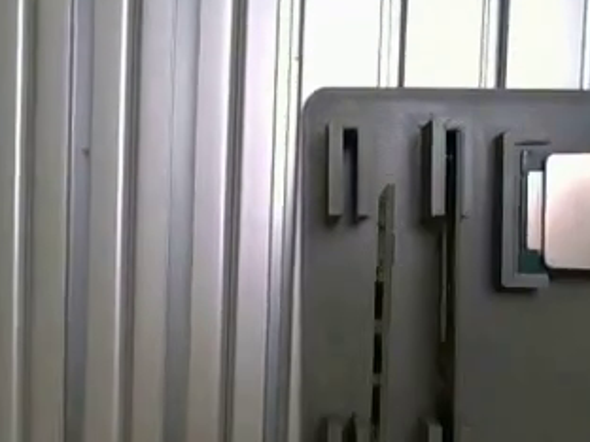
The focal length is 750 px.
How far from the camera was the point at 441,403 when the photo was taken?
0.28m

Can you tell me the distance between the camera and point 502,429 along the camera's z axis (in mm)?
276

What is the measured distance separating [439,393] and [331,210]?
0.264 feet

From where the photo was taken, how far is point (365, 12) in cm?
29.6

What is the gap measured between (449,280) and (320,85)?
8.9 cm

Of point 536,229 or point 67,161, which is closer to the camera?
point 536,229

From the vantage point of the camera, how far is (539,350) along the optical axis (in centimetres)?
27.8

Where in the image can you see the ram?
[384, 318]

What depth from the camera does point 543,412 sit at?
10.89 inches

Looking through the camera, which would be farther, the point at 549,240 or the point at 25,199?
the point at 25,199

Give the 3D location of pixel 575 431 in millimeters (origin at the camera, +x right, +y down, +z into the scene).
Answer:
(108, 81, 276)

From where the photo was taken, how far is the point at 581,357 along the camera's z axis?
0.28m

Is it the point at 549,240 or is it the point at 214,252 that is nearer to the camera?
the point at 549,240

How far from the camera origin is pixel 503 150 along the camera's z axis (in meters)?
0.27

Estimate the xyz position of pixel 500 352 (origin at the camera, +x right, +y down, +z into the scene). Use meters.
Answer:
(0.078, 0.050, 0.278)

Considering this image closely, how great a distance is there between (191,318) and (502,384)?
122 millimetres

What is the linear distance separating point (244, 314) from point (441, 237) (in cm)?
8.1

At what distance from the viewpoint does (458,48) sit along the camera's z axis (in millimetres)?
294

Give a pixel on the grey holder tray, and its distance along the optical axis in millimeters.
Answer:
(560, 391), 277 millimeters
